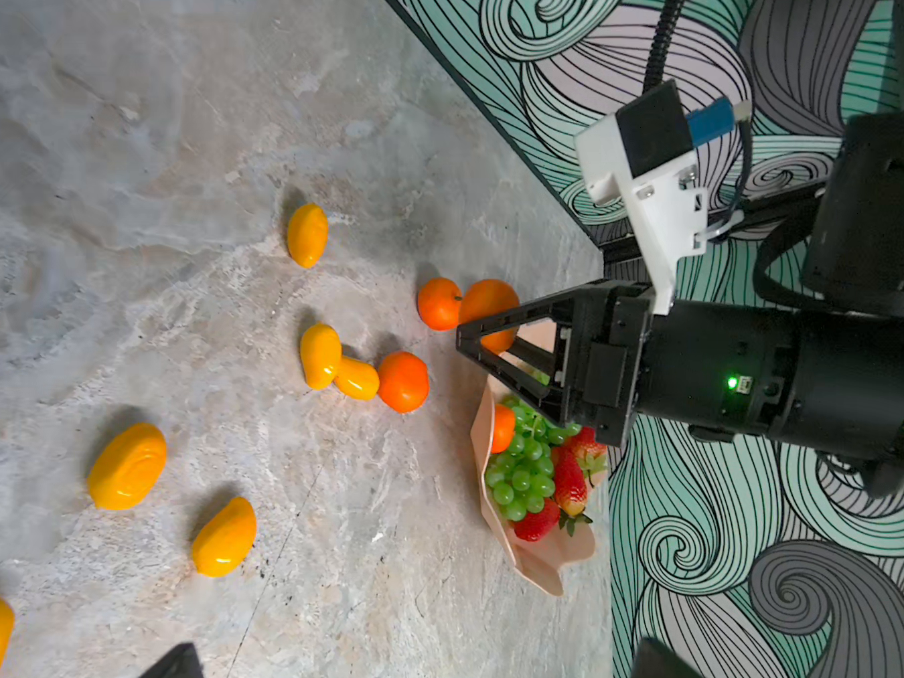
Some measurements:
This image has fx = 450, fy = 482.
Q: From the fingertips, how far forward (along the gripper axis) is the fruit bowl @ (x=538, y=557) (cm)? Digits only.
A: 26.7
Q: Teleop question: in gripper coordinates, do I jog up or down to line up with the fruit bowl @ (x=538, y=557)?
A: down
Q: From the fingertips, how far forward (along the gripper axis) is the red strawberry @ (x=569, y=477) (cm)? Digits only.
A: 30.3
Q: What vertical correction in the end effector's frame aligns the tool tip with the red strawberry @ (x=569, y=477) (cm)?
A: down: 17.6
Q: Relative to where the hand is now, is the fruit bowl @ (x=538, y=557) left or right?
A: right
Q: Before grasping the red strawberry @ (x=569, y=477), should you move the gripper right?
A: yes
